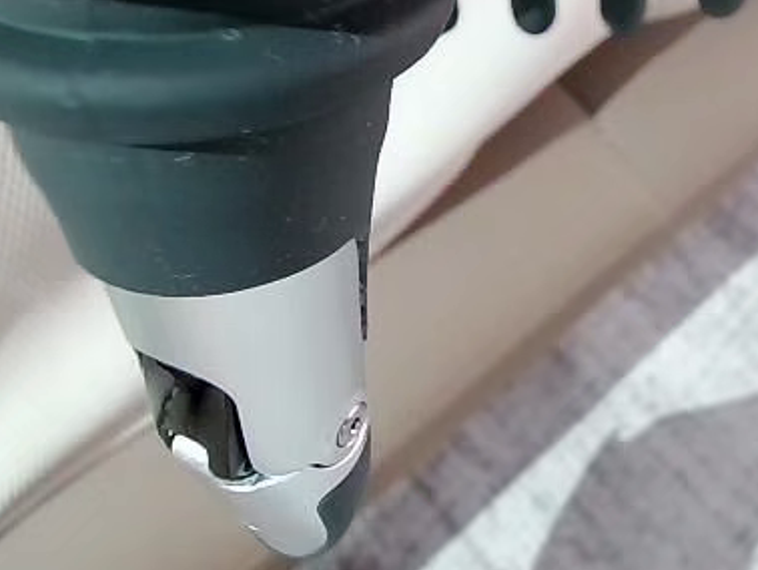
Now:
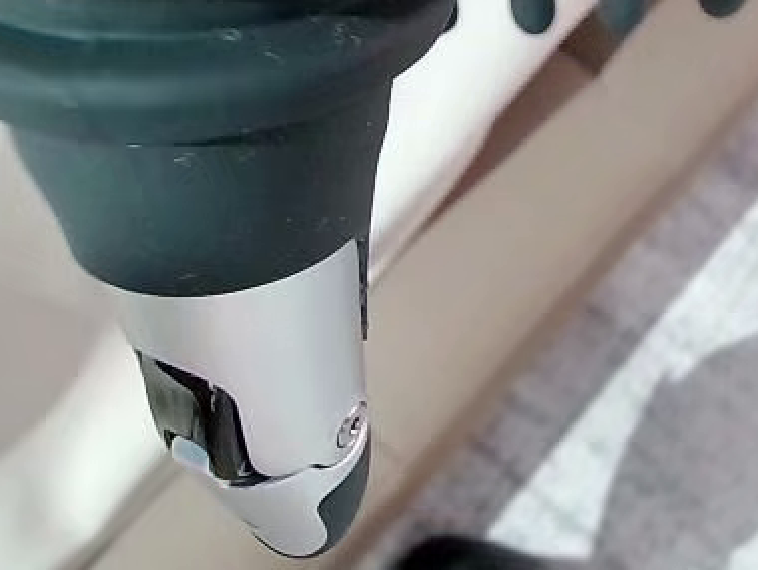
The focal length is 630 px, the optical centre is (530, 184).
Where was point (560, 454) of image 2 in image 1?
[500, 505]
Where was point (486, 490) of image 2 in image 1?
[417, 533]
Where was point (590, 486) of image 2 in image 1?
[526, 544]
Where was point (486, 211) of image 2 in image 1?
[450, 241]
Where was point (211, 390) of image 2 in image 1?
on the gripper
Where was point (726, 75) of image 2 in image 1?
[724, 134]
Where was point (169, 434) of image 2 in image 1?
on the gripper
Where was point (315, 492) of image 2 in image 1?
on the gripper
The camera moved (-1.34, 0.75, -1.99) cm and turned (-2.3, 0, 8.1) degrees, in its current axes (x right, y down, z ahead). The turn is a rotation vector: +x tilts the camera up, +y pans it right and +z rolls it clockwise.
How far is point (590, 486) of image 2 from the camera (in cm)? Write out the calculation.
Same point in image 1: (526, 544)
Lens distortion: small
Corrected for the turn = (526, 544) rotated by (2.3, 0, -8.1) degrees = (574, 508)
Parallax in y = 508 - 486 = 22 px
Pixels from centre = 508 - 184 = 324 px
Depth = (focal length * move down - pixels from centre * move ahead) / parallax = (630 * 0.75 - 324 * (-1.99)) / 22 = (472.5 - (-644.76)) / 22 = 1117.26 / 22 = 50.8 cm
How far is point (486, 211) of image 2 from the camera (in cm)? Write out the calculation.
Same point in image 1: (450, 241)
Lens distortion: small
Corrected for the turn = (450, 241) rotated by (2.3, 0, -8.1) degrees = (457, 226)
Parallax in x = 457 - 486 = -29 px
Pixels from centre = 457 - 530 = -73 px
Depth = (focal length * move right - pixels from centre * move ahead) / parallax = (630 * (-1.34) - (-73) * (-1.99)) / (-29) = (-844.2 - 145.27) / (-29) = -989.47 / (-29) = 34.1 cm
